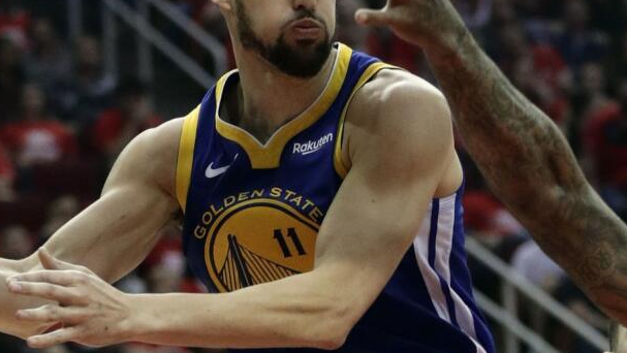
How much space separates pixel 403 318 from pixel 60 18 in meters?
19.5

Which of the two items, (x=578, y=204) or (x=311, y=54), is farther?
(x=311, y=54)

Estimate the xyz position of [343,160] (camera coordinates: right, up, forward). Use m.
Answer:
(0.07, 0.04, 8.07)

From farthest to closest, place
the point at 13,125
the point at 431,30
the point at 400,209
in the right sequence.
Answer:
the point at 13,125 > the point at 400,209 > the point at 431,30

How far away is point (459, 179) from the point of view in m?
8.36

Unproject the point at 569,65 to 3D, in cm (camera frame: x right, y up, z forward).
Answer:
(222, 96, 2936)

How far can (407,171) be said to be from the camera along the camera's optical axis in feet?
25.5

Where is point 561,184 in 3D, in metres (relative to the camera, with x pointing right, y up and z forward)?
(0.47, -0.01, 6.45)

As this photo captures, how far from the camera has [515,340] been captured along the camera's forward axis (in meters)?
21.6

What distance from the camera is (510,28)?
91.8 feet

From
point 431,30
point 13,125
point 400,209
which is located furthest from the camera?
point 13,125

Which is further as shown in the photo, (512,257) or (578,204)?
(512,257)

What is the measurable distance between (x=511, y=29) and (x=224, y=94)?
63.3 ft

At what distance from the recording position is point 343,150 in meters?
8.07

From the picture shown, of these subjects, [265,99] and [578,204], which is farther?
[265,99]

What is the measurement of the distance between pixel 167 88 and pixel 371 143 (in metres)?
19.0

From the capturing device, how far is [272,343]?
7.28 meters

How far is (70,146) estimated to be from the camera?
2225 centimetres

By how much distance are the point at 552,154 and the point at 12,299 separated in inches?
87.8

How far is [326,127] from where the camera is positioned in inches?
323

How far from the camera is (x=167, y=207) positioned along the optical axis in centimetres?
880

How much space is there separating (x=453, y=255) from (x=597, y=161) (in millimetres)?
16372

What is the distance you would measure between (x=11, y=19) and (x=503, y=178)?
1895 centimetres
